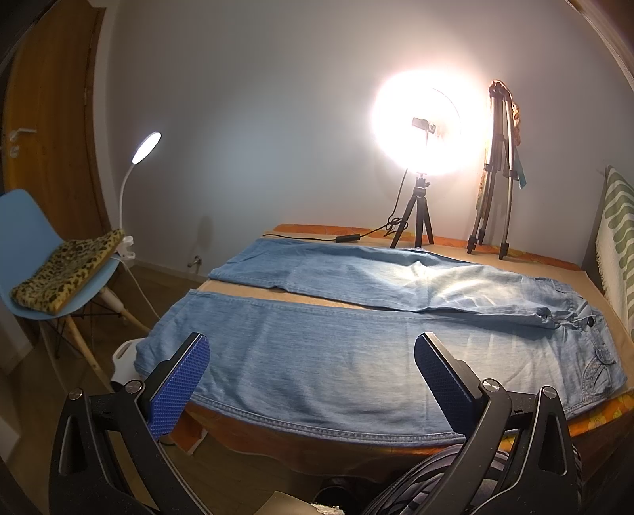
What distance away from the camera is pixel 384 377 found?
262mm

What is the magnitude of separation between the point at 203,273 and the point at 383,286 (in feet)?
3.010

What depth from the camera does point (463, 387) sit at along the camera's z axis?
0.204 ft

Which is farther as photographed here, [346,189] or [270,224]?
[270,224]

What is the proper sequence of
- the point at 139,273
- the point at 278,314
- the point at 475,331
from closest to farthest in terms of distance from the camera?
the point at 475,331 → the point at 278,314 → the point at 139,273

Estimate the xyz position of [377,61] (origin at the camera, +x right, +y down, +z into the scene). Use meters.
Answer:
(0.164, -0.529, 0.455)

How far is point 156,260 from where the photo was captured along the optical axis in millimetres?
1189

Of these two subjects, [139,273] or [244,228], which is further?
[139,273]

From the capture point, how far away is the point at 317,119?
598mm

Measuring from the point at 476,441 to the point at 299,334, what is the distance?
321 millimetres

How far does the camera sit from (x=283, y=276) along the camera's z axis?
0.481m

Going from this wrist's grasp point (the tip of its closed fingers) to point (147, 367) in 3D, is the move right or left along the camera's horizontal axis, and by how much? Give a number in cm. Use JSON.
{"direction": "left", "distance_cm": 24.4}

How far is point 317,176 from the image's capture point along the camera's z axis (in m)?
0.685

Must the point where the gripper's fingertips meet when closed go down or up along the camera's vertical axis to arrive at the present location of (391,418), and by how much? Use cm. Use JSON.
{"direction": "down", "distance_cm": 12.8}

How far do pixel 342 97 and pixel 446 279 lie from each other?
525 mm

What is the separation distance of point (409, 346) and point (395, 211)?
0.462m

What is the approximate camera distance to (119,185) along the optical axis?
1060 mm

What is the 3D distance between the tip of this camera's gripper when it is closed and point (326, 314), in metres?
0.258

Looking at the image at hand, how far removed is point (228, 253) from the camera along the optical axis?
0.955 meters

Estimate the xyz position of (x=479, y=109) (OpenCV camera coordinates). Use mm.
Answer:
(413, -385, 411)

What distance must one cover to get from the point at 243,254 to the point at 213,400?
1.291ft

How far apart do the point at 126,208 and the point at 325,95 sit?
127.5 cm

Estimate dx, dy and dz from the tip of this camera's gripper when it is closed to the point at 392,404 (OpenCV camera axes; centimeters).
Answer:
(8.6, 12.0, 9.5)

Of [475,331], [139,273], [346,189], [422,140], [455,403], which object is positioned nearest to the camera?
[455,403]

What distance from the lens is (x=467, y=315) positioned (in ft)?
1.054

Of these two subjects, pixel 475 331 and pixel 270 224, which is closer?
pixel 475 331

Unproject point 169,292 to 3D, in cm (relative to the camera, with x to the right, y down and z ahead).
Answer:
(-73.0, 14.5, 107.4)
